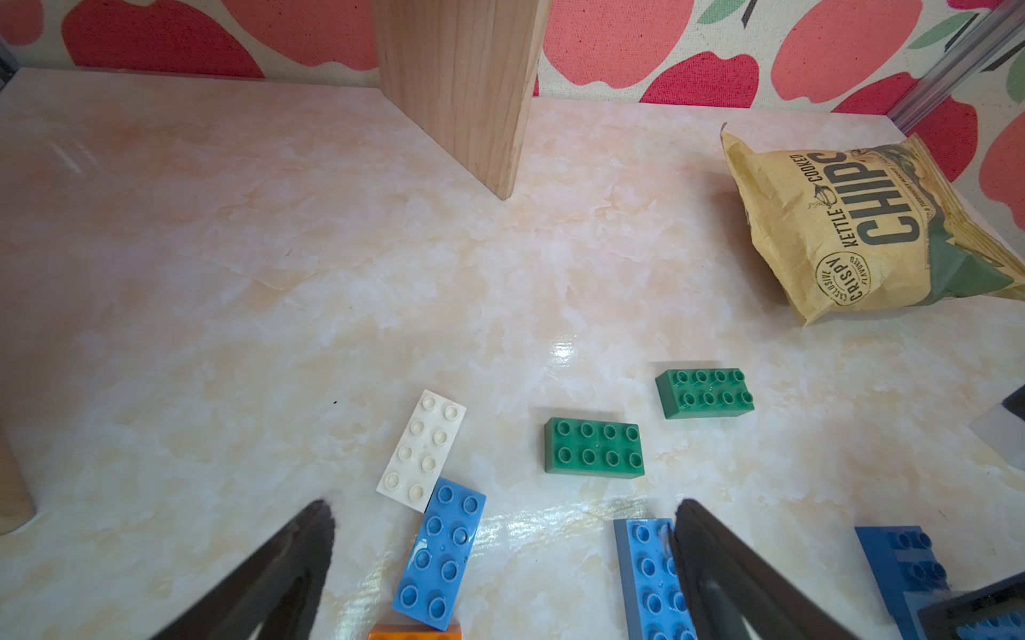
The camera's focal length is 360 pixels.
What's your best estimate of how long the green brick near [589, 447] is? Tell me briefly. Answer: It measures roughly 66 mm.
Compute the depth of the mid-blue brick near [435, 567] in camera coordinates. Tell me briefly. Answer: Its depth is about 198 mm.
